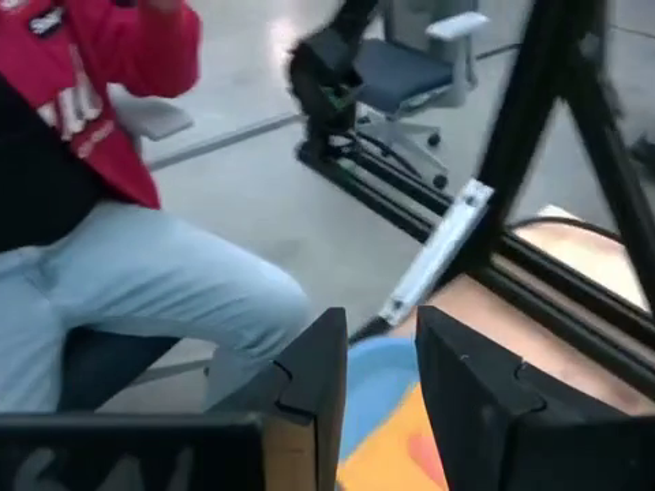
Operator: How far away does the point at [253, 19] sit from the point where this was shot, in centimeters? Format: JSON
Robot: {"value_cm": 360.4}
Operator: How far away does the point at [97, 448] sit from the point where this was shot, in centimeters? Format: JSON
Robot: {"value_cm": 3.6}
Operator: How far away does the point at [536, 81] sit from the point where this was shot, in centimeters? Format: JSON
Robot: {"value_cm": 31.7}
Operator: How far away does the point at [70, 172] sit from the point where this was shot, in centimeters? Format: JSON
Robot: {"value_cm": 56.1}
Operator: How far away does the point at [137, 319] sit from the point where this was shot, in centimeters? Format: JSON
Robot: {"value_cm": 57.9}
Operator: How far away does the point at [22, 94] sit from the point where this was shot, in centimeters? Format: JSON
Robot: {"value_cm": 48.4}
